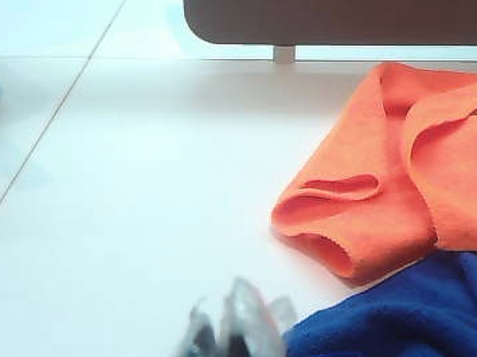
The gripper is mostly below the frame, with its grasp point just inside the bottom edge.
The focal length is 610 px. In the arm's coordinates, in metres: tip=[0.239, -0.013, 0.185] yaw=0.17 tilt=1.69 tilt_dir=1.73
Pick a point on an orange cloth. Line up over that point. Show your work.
Orange cloth: pixel (422, 168)
Going straight down, the gripper lands: below the picture
Error right in the picture: about 0.104 m
Error up in the picture: about 0.288 m
Picture right, in the arm's axes = (cos(yaw), sin(yaw)) = (cos(0.17), sin(0.17)) = (0.986, 0.169)
Picture up, in the arm's axes = (-sin(yaw), cos(yaw)) = (-0.169, 0.986)
Move = error right * picture right + error up * picture up = 0.104 * (0.986, 0.169) + 0.288 * (-0.169, 0.986) = (0.054, 0.302) m
Target = tip + move = (0.239, -0.013) + (0.054, 0.302) = (0.293, 0.289) m
Distance to move = sqrt(0.054^2 + 0.302^2) = 0.307 m
Lined up before the move (within 0.02 m)? 0.307 >= 0.02, so no
